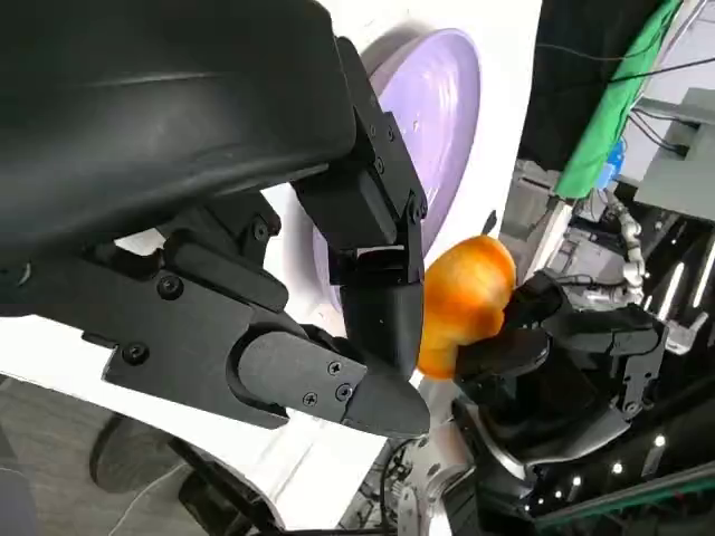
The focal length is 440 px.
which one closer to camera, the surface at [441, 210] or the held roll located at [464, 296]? It's the held roll located at [464, 296].
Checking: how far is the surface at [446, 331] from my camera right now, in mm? The depth is 219 millimetres.
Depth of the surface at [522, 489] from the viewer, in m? Close to 0.241 metres.
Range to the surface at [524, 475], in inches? 9.4 inches, roughly.
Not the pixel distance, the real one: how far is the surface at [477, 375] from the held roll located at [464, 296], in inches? About 1.6 inches.
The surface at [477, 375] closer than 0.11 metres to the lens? no
